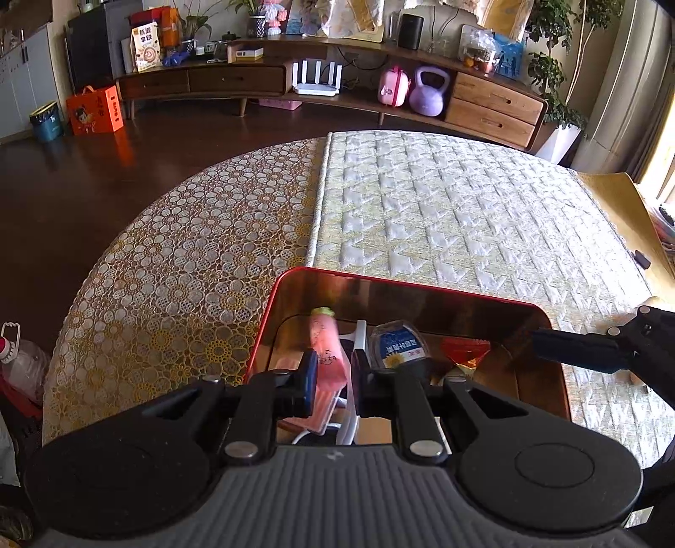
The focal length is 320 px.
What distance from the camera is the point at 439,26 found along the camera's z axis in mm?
1252

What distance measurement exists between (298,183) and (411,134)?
0.750 ft

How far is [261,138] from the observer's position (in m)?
1.411

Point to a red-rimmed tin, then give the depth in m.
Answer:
(422, 295), 0.189 m

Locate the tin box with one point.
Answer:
(380, 291)

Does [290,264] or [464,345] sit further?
[290,264]

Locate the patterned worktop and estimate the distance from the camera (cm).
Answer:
[190, 253], 27.1 cm

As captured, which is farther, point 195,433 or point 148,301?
point 148,301

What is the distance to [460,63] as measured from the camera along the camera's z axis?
1279mm

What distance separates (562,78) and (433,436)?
1937 mm

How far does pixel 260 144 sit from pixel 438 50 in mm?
1139

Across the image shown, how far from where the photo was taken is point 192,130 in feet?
4.762

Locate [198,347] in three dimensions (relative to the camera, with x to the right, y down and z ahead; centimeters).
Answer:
(-10.0, 4.9, 21.3)

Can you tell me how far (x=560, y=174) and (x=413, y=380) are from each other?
2.037ft

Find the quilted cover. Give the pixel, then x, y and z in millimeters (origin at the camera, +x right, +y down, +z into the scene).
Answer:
[464,210], at (154, -83, 344)

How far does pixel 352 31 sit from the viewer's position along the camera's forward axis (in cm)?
128.1

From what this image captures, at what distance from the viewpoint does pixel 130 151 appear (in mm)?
1321

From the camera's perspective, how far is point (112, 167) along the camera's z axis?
1236 millimetres

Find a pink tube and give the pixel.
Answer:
(327,354)

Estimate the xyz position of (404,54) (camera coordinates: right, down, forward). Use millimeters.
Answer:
(343, -1100, 1220)

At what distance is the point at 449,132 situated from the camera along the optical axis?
1.457 metres

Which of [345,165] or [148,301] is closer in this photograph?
[148,301]
